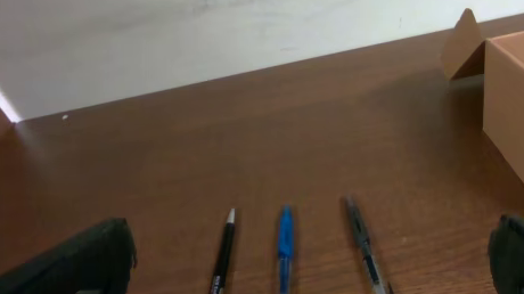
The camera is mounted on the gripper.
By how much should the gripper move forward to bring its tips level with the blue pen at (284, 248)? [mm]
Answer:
About 139 millimetres
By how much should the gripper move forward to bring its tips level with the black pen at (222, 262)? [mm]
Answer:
About 139 millimetres
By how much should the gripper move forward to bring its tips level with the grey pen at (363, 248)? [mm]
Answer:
About 133 millimetres
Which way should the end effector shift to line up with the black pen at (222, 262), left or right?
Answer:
Left
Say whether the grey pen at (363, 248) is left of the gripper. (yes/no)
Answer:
No
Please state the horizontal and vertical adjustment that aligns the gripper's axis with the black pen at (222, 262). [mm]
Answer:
Left by 76 millimetres and down by 172 millimetres
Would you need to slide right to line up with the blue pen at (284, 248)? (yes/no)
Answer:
No
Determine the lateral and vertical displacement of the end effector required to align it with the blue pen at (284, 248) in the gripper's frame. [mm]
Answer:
Left by 26 millimetres and down by 157 millimetres
